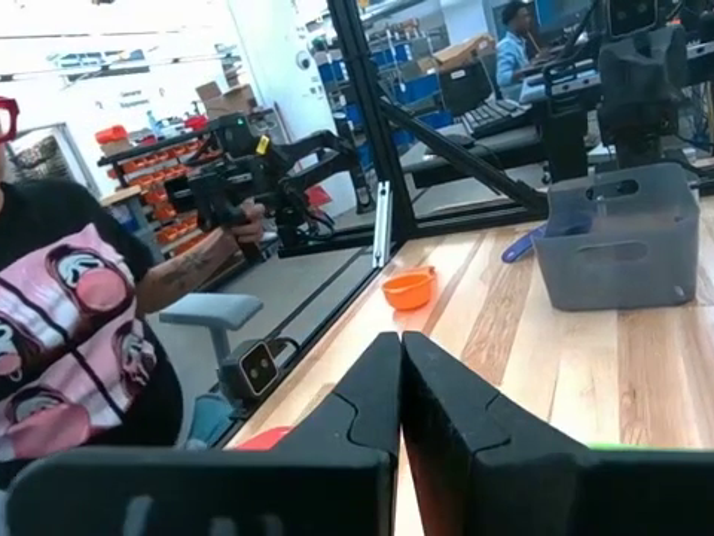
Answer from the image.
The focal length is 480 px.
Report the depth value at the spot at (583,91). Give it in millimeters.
520 millimeters
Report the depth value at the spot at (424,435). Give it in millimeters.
80 millimeters
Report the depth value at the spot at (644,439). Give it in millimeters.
306 millimeters
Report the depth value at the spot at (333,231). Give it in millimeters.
968 millimeters
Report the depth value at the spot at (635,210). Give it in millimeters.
503 millimeters
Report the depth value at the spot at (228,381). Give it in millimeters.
482 millimeters
